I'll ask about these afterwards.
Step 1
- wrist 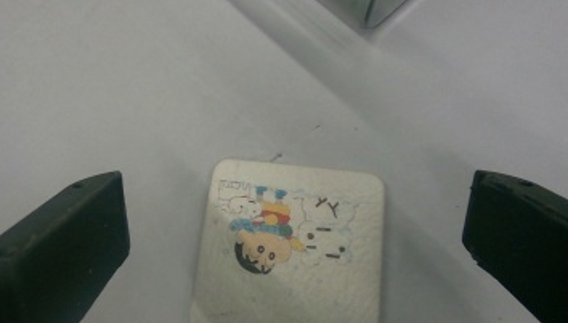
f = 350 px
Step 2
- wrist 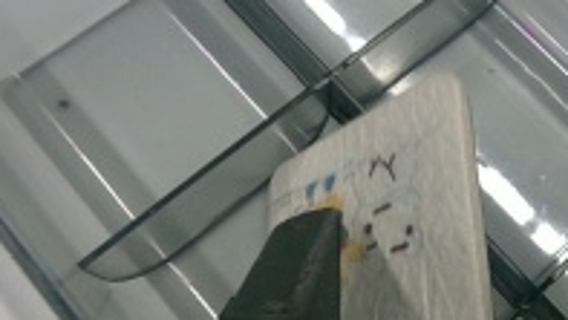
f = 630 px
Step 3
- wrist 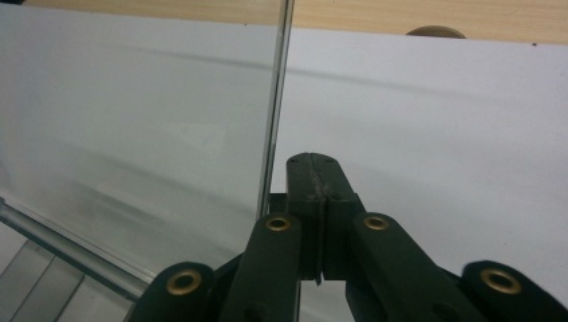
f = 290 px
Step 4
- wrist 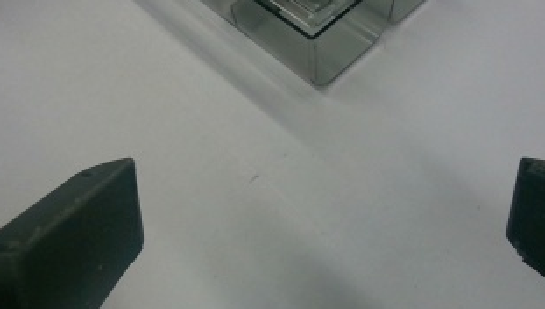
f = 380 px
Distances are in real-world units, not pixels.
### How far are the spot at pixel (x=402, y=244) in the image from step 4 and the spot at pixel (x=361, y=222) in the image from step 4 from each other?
Around 2.0 centimetres.

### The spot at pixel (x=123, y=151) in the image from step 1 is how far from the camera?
Around 13.0 centimetres.

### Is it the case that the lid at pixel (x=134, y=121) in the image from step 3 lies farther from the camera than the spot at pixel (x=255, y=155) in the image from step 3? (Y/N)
Y.

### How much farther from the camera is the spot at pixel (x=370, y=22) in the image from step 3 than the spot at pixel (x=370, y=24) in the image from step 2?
8.7 centimetres.

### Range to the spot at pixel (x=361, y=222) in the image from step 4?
Around 17.1 centimetres.

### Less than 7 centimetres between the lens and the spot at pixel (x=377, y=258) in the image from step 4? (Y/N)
N.

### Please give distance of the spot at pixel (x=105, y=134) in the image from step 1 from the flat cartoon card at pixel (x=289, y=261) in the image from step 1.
Around 8.6 centimetres.

